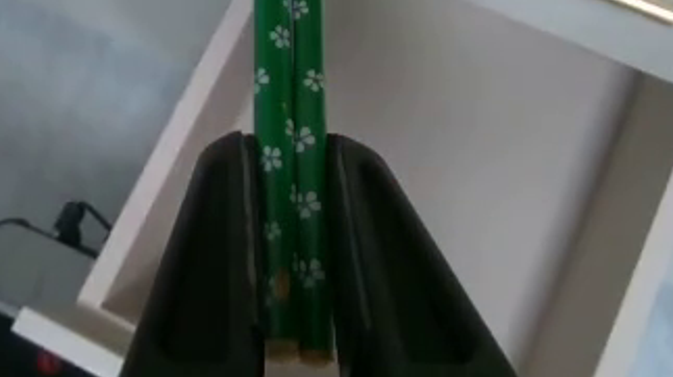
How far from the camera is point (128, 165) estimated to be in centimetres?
103.8

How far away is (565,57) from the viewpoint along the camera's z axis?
0.70 m

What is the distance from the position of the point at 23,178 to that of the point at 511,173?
740mm

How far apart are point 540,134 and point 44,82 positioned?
0.76 metres

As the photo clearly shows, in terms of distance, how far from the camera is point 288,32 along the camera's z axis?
0.427 ft

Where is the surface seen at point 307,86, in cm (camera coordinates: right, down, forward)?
(-0.6, -1.9, 12.6)

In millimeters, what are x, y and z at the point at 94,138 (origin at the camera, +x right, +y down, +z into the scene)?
(-384, -79, 1039)

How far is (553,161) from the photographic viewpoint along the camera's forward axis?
682 millimetres

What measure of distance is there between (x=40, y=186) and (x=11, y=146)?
8.3 centimetres

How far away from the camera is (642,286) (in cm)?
51.8

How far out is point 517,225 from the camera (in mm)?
665

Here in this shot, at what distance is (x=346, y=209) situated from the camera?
0.359 feet

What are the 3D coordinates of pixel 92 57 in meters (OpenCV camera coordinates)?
(-0.395, -0.213, 1.059)

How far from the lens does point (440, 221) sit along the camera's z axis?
2.154 feet

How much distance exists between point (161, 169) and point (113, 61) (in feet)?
2.13

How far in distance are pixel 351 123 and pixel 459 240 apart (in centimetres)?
14.8

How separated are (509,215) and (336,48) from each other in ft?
0.75

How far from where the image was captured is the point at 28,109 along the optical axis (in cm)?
103.8
